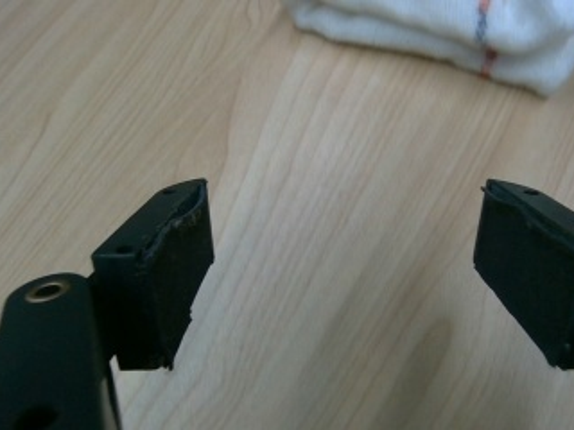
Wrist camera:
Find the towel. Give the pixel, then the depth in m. (476, 31), 0.142 meters
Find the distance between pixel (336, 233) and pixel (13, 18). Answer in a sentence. The distance is about 0.276 meters.
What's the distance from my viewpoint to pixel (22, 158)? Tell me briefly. Looks like 0.214 meters.
